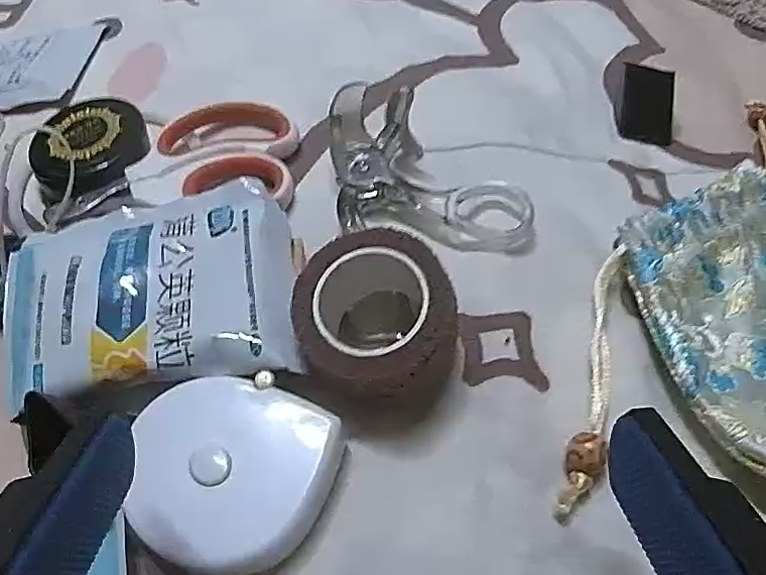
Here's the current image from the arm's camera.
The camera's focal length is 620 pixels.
Prompt: If the brown bandage roll were slid straight toward the small packet @ [168, 293], would it move left or right across the image?
a: right
b: left
Response: b

Prompt: Suppose the image were accidentally flipped horizontally. Would the small packet @ [168, 293] then show up to the left or right of the brown bandage roll?
a: left
b: right
Response: b

